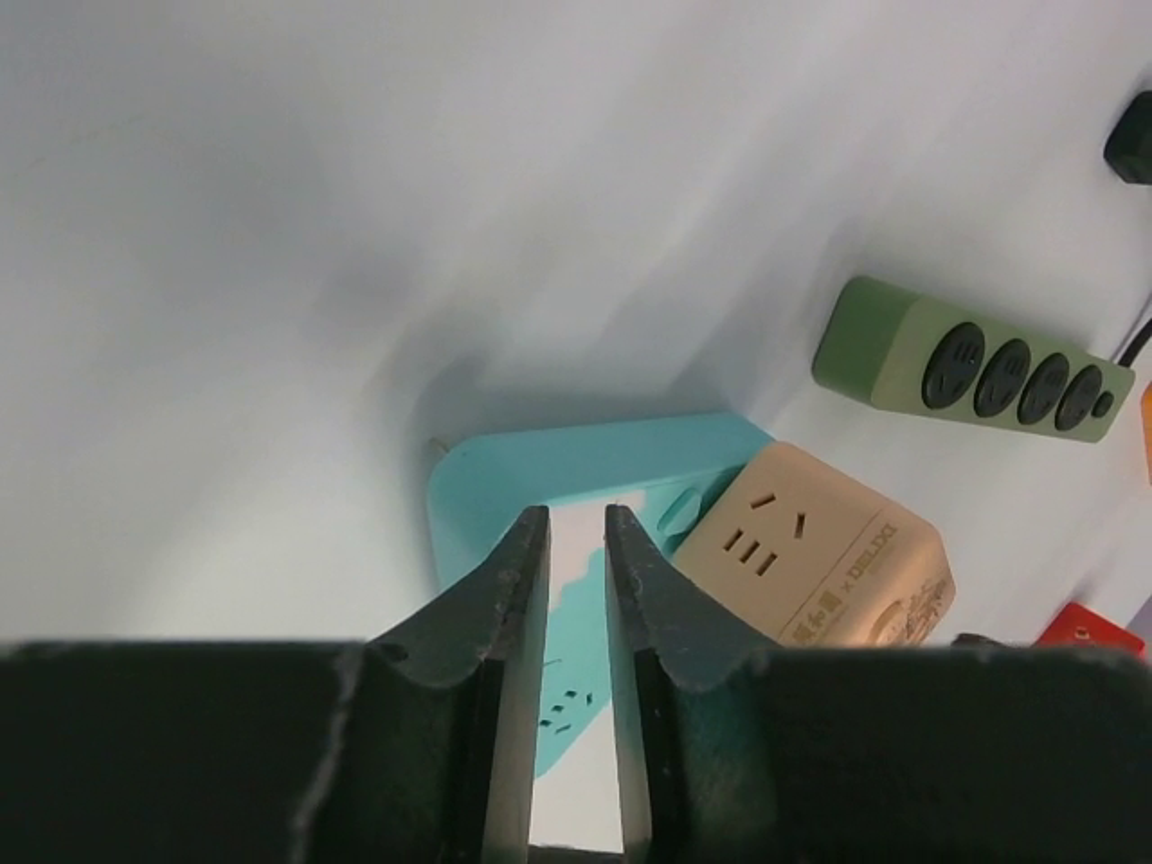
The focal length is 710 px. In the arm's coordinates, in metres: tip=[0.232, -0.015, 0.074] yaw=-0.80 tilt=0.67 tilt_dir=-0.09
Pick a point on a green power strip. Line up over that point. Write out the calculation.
Green power strip: at (906, 351)
Spot straight below the gripper: (449, 400)
Gap right in the image ~ 0.164 m
Gap up in the image ~ -0.009 m, after correcting for the viewing angle (in raw pixels, the point is above the landing spot)
Image right, in the arm's axes = (cos(yaw), sin(yaw)) = (cos(-0.80), sin(-0.80)) = (0.697, -0.717)
Image up, in the arm's axes = (-sin(yaw), cos(yaw)) = (0.717, 0.697)
Move = gap right * image right + gap up * image up = 0.164 * (0.697, -0.717) + (-0.009) * (0.717, 0.697) = (0.108, -0.124) m
New position = tip + move = (0.232, -0.015) + (0.108, -0.124) = (0.340, -0.139) m
Distance to move = sqrt(0.108**2 + (-0.124)**2) = 0.164 m
Lined up before moving (within 0.02 m)? 0.164 >= 0.02, so no
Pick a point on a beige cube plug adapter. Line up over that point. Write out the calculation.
Beige cube plug adapter: at (810, 557)
Spot straight below the gripper: (449, 400)
Gap right in the image ~ 0.069 m
Gap up in the image ~ -0.034 m
Image right, in the arm's axes = (cos(yaw), sin(yaw)) = (cos(-0.80), sin(-0.80)) = (0.697, -0.717)
Image up, in the arm's axes = (-sin(yaw), cos(yaw)) = (0.717, 0.697)
Move = gap right * image right + gap up * image up = 0.069 * (0.697, -0.717) + (-0.034) * (0.717, 0.697) = (0.024, -0.073) m
New position = tip + move = (0.232, -0.015) + (0.024, -0.073) = (0.256, -0.088) m
Distance to move = sqrt(0.024**2 + (-0.073)**2) = 0.077 m
Lined up before moving (within 0.02 m)? 0.077 >= 0.02, so no
